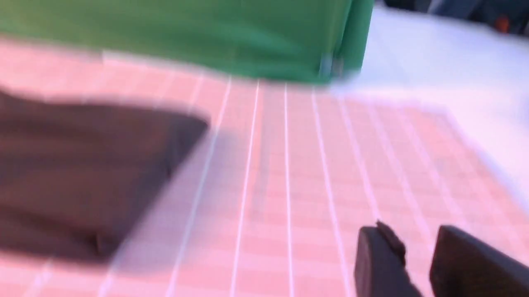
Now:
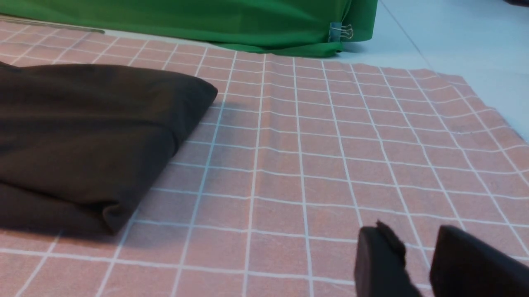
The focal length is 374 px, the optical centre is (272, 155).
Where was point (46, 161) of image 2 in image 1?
[41, 191]
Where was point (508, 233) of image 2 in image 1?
hidden
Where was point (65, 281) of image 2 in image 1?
out of view
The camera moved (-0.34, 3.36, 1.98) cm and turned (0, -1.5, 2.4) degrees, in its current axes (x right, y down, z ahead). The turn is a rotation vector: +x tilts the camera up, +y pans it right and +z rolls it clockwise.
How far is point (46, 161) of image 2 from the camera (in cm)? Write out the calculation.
Match in image 1: (41, 191)
Lens distortion: small
With the camera's turn undone = (41, 191) rotated by (0, 1.5, -2.4) degrees = (56, 200)
Disparity in y = 200 − 161 = 39 px
Pixels from centre = 200 − 155 = 45 px
Depth = (focal length × move down − pixels from centre × move ahead) ÷ disparity = (374 × 3.36 − 45 × 1.98) ÷ 39 = (1256.64 − 89.1) ÷ 39 = 1167.54 ÷ 39 = 29.9 cm
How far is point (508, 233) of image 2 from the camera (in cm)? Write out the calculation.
Match in image 1: hidden, so can't triangulate
Estimated depth ≈ 33.3 cm
